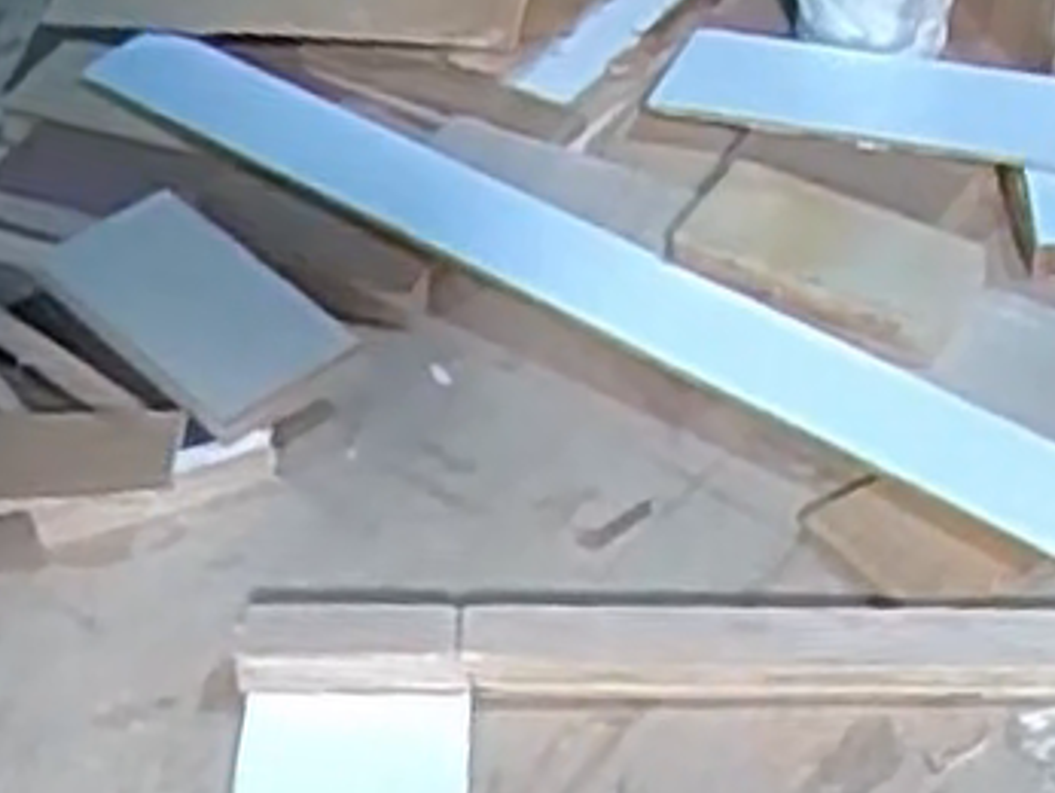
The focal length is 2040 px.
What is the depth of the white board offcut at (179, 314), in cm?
70.7
